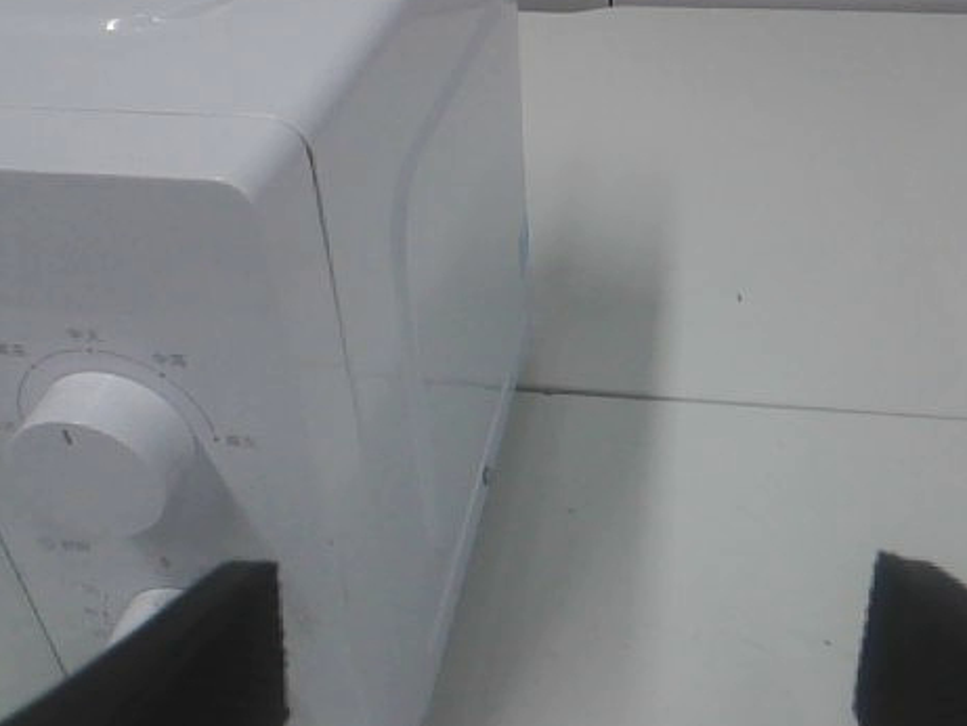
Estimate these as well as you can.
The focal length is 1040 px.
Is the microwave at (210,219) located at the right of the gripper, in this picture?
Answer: no
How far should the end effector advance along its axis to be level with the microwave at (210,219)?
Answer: Approximately 12 cm.
